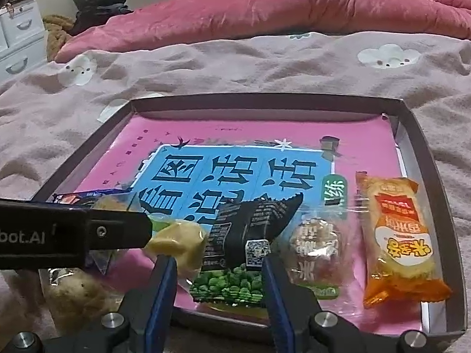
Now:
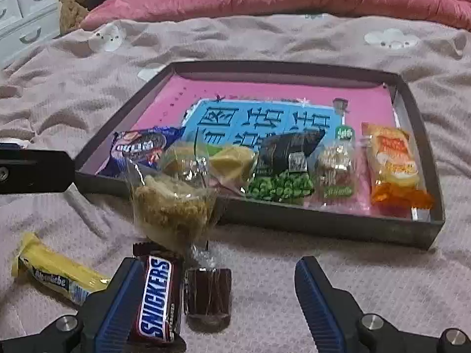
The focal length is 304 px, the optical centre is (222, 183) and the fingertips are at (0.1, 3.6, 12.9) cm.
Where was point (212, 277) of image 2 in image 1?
out of view
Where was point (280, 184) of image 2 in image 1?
[235, 282]
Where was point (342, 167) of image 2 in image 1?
[324, 253]
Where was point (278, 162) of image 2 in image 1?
[232, 250]
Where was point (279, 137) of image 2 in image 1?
[240, 207]
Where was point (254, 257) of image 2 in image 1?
out of view
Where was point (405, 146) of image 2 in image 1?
[414, 208]
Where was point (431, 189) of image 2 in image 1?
[449, 273]
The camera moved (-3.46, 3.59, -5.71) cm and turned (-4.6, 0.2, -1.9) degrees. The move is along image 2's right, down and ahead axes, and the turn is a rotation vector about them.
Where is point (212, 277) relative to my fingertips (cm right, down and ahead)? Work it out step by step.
Same point in image 1: out of view, so can't triangulate
Depth by eye ≈ 16.4 cm
Right of the camera = (x - centre x) · depth / focal length = (212 - 222) · 16.4 / 304 = -0.5 cm
Down from the camera = (y - centre y) · depth / focal length = (277 - 183) · 16.4 / 304 = 5.1 cm
Offset = (right, down, depth) - fingertips = (-0.5, 5.1, 16.4) - (0.1, 3.6, 12.9) = (-0.6, 1.5, 3.5) cm
Would the fingertips close on that exact spot? no
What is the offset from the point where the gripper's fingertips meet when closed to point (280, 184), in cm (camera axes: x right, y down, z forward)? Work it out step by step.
Same point in image 1: (235, 282)
Lens distortion: small
Without the rotation = (235, 282) rotated by (4.6, -0.2, 1.9) degrees = (231, 256)
Disparity in y = 256 - 184 = 72 px
Pixels from centre = 256 - 183 = 73 px
Depth = (focal length · move down - pixels from centre · move ahead) / disparity = (304 · 3.59 - 73 · (-5.71)) / 72 = (1091.36 - (-416.83)) / 72 = 1508.19 / 72 = 20.9 cm
Right of the camera = (x - centre x) · depth / focal length = (280 - 222) · 20.9 / 304 = 4.0 cm
Down from the camera = (y - centre y) · depth / focal length = (184 - 183) · 20.9 / 304 = 0.1 cm
Offset = (right, down, depth) - fingertips = (4.0, 0.1, 20.9) - (0.1, 3.6, 12.9) = (3.9, -3.5, 8.0) cm
Would the fingertips close on that exact spot? no
